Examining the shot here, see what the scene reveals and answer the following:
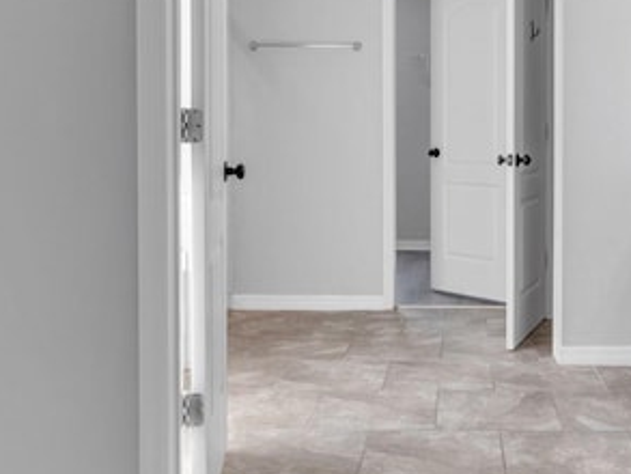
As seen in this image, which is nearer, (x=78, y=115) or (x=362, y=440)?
(x=78, y=115)

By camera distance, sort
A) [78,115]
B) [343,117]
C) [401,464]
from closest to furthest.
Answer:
[78,115], [401,464], [343,117]

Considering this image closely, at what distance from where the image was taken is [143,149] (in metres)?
2.17

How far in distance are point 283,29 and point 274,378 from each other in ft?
7.60

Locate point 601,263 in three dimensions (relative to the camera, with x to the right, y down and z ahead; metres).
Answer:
(1.32, 0.13, 4.03)

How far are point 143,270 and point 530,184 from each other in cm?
289

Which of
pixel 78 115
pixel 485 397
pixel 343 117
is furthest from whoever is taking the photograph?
pixel 343 117

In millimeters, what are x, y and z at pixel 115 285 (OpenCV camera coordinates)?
(-464, 108, 2242)

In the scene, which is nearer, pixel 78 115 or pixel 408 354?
pixel 78 115

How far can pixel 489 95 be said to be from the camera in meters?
5.46

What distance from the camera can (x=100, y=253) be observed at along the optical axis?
2.24 m

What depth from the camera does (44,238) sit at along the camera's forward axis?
2.25m

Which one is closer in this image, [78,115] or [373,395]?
[78,115]

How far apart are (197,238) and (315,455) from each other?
40.6 inches

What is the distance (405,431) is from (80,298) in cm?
143

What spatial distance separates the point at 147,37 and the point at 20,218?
525mm

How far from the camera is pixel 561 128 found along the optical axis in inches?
157

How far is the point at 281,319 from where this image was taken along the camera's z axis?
209 inches

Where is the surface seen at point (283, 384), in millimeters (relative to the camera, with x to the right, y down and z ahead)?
(-124, 614, 3942)

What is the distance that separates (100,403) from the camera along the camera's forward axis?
7.48ft

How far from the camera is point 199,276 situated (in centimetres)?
241

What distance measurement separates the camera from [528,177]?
15.0 ft

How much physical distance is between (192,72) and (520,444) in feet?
5.56
